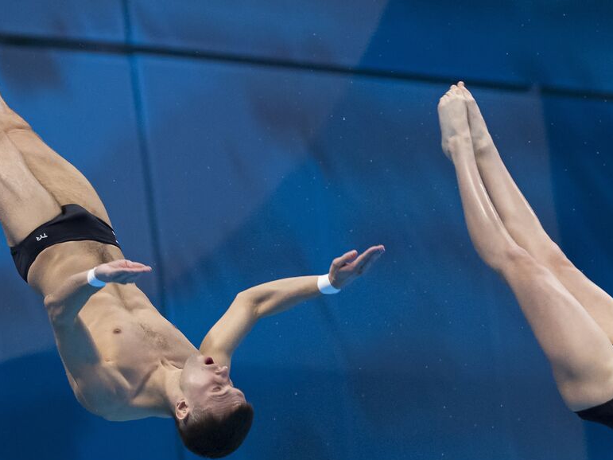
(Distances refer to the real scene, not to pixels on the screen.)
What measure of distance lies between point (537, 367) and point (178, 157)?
2512mm

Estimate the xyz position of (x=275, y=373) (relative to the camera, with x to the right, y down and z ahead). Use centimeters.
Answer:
(-16, 74, 1240)

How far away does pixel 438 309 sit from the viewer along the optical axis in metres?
13.1

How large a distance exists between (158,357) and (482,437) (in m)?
4.19

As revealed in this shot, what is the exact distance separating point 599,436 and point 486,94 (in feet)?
6.71

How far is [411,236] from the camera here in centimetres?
1318

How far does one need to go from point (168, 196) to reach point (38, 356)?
4.02 ft

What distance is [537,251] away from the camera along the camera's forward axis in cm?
1051

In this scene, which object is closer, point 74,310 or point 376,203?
point 74,310

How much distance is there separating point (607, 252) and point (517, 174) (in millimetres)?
693

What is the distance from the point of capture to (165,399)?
9.01 metres

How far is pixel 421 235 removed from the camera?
521 inches

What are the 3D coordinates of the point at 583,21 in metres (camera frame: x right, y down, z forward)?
(1.64, -1.24, 14.28)

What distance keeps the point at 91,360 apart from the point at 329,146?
14.4ft

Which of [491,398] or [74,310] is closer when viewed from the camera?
[74,310]

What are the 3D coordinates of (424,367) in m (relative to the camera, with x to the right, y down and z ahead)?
(0.63, 0.74, 12.97)

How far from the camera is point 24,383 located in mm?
11335

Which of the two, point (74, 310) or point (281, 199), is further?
point (281, 199)

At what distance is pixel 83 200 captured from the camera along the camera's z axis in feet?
32.0

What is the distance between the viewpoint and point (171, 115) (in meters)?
12.3

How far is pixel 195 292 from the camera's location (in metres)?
12.2
